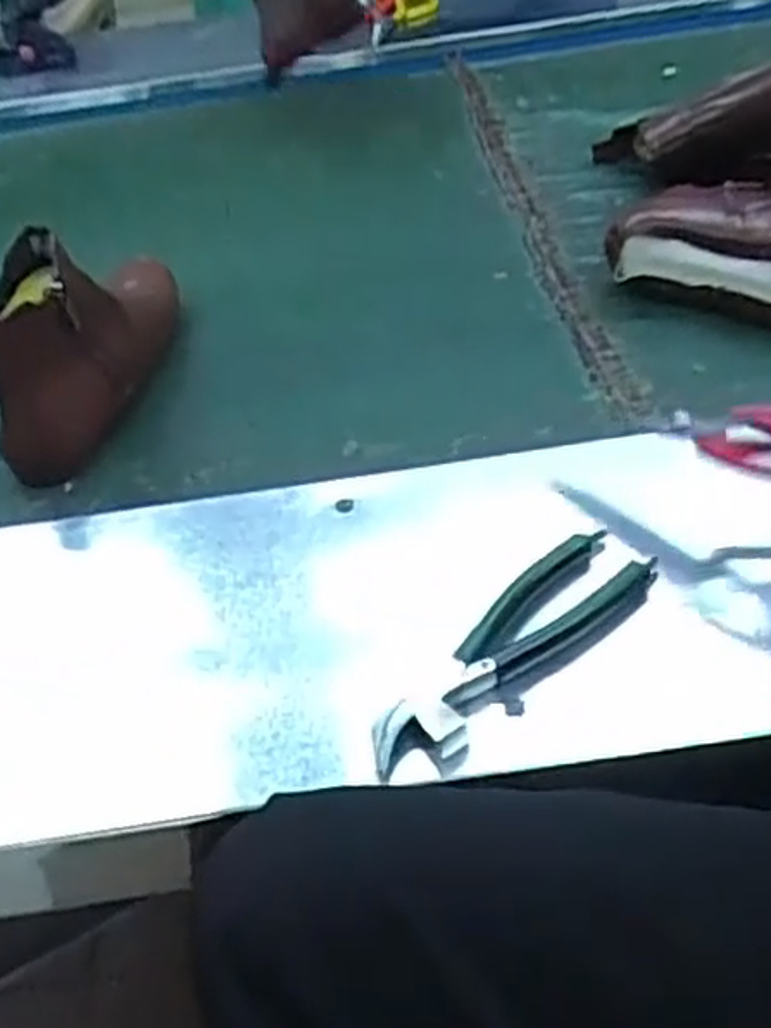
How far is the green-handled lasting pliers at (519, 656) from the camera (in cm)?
55.2
